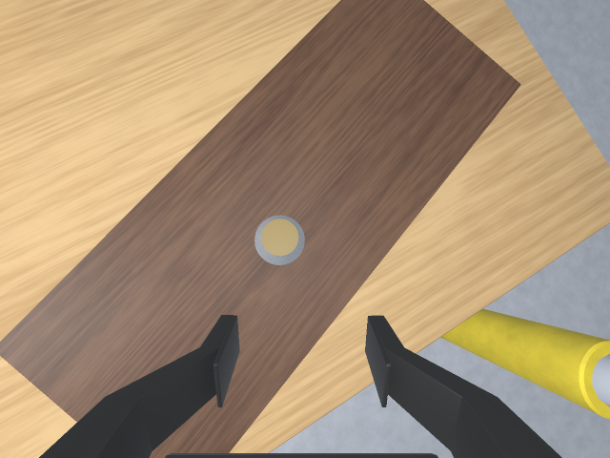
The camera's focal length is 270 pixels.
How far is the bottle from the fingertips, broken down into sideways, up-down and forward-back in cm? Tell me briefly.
It's 1.9 cm to the left, 0.9 cm up and 10.4 cm forward.

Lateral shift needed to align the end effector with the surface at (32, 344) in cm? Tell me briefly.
I'd say 28.6 cm to the left.

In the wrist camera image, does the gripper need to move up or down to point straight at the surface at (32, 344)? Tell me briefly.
The gripper should go down.

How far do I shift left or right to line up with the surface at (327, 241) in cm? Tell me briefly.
It comes to 2.9 cm to the right.

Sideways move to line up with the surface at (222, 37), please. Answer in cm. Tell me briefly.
Looks like 10.2 cm to the left.

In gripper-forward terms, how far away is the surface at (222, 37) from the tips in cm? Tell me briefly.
The surface at (222, 37) is 29.6 cm ahead.

